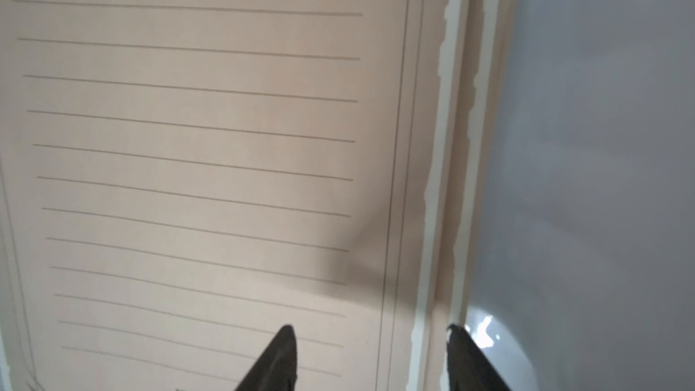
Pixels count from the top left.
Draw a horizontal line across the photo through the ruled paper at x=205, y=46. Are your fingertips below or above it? The fingertips appear below the ruled paper at x=205, y=46 in the photo.
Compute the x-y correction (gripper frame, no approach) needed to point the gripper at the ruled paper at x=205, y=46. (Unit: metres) It's 0.054 m to the left and 0.077 m up in the gripper's frame.
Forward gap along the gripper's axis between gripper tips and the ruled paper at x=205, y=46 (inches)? Roughly 1.6 in.
